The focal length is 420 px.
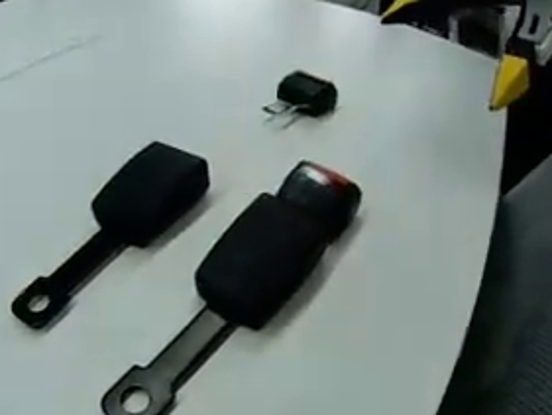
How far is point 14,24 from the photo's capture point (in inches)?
23.11

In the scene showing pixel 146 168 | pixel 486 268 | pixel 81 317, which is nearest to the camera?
pixel 81 317

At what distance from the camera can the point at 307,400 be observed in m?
0.189

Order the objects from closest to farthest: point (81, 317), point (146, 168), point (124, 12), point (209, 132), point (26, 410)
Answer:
point (26, 410) → point (81, 317) → point (146, 168) → point (209, 132) → point (124, 12)

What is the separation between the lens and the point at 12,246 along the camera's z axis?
0.739 feet

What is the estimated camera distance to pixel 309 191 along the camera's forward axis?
10.50 inches

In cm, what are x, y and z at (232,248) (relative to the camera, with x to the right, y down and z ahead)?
(-2.3, 2.2, 22.0)

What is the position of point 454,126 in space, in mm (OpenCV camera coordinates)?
(203, -88, 428)

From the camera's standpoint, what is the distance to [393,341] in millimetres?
221

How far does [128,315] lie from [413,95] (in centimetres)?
40.8

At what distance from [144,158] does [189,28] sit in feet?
1.255

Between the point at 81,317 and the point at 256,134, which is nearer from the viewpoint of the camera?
the point at 81,317

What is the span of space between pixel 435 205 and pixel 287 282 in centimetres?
16.4

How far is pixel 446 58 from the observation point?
0.623 metres

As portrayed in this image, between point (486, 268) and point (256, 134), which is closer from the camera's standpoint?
point (486, 268)

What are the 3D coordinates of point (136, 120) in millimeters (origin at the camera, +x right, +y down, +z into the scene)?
(-122, -79, 352)

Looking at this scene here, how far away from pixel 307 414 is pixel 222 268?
8.6cm

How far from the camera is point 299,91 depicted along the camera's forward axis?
0.384 metres

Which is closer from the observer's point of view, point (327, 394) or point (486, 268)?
point (327, 394)

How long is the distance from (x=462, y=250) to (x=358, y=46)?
0.394 metres

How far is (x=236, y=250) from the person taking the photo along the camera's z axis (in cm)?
21.9

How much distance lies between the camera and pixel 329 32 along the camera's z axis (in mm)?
608

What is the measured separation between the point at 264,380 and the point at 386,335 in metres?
0.076
